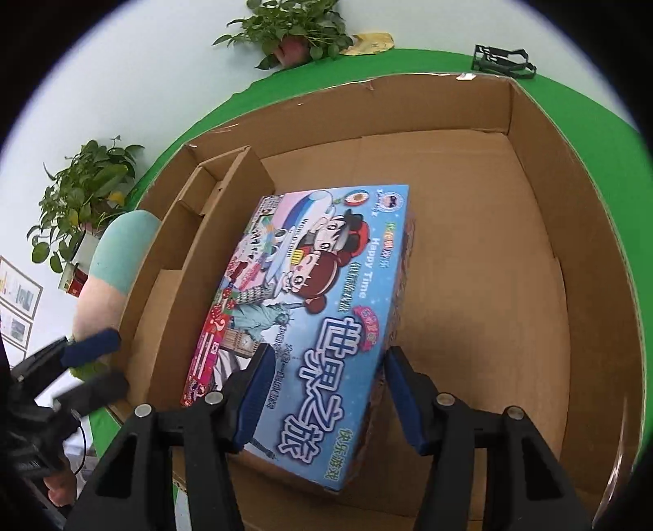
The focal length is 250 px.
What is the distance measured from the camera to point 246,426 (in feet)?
0.235

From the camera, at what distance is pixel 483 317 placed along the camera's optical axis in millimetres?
130

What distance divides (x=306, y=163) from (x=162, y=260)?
189 millimetres

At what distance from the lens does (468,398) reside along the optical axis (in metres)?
0.113

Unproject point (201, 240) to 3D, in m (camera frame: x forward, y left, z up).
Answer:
(0.169, 0.095, 0.031)

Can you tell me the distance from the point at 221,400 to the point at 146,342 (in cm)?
14.5

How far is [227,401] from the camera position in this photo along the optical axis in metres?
0.074

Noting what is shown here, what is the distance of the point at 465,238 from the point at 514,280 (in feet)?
0.150

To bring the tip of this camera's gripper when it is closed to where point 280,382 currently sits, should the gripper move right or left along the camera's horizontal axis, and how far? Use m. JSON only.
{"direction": "left", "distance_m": 0.026}

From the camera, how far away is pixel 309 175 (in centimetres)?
25.2

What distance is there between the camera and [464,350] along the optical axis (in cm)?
12.7

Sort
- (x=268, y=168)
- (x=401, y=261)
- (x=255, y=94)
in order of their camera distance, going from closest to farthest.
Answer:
(x=401, y=261) < (x=268, y=168) < (x=255, y=94)

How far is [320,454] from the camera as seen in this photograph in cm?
9.8

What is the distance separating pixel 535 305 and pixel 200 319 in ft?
0.752

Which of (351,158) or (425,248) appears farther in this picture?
(351,158)

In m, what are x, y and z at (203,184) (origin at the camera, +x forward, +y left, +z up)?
(0.234, 0.137, 0.106)

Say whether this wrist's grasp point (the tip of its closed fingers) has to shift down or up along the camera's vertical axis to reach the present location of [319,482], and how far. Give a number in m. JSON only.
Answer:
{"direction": "down", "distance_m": 0.058}

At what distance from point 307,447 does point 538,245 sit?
0.633ft

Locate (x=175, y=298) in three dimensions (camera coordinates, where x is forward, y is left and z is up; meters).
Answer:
(0.148, 0.105, -0.011)

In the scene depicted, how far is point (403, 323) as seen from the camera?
148 mm

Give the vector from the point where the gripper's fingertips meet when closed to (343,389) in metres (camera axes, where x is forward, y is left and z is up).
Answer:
(-0.020, -0.006, -0.013)

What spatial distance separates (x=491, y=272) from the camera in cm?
13.9

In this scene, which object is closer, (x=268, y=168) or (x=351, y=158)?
(x=351, y=158)

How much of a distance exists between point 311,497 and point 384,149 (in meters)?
0.303

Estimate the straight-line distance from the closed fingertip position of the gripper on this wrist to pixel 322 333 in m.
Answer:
0.012

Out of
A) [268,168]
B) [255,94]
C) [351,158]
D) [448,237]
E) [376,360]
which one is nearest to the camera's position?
[376,360]

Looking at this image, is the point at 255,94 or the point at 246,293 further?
the point at 255,94
